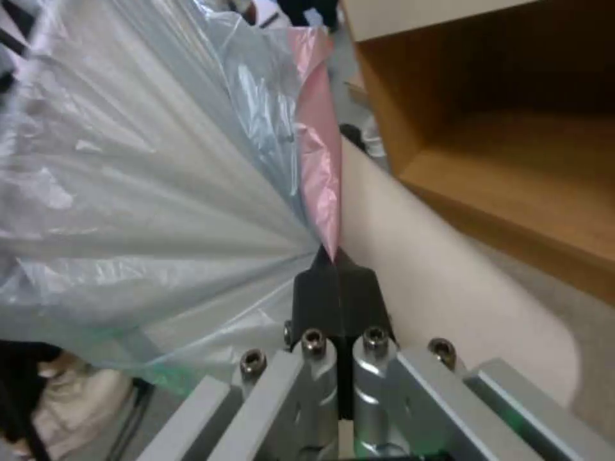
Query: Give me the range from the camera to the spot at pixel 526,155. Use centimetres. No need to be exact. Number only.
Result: 47
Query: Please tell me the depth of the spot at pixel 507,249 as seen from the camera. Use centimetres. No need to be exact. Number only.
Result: 47
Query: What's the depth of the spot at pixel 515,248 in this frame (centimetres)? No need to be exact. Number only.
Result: 45
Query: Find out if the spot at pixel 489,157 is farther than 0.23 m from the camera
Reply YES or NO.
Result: YES
